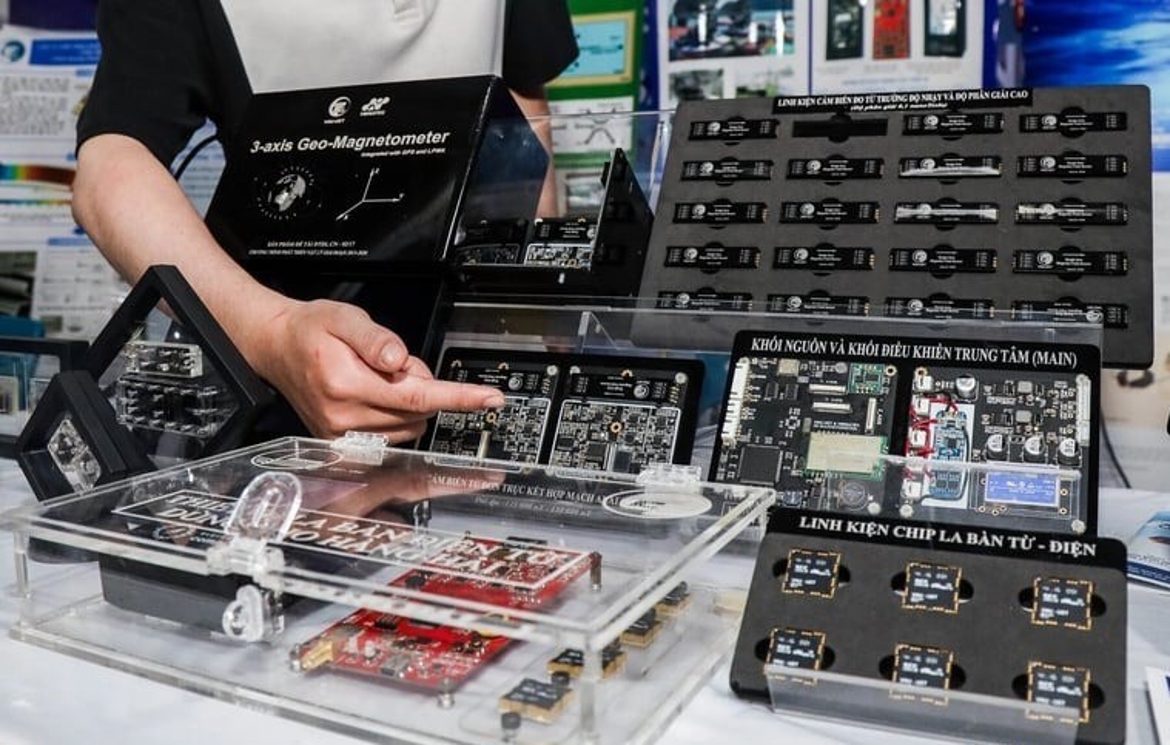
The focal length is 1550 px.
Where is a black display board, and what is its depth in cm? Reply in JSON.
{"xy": [913, 207], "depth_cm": 113.8}
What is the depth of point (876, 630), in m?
0.821
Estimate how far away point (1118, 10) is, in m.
1.463
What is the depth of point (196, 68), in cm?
138.1
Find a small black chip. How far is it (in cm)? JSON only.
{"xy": [577, 660], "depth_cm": 82.5}
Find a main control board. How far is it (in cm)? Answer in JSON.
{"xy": [914, 428], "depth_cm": 100.6}
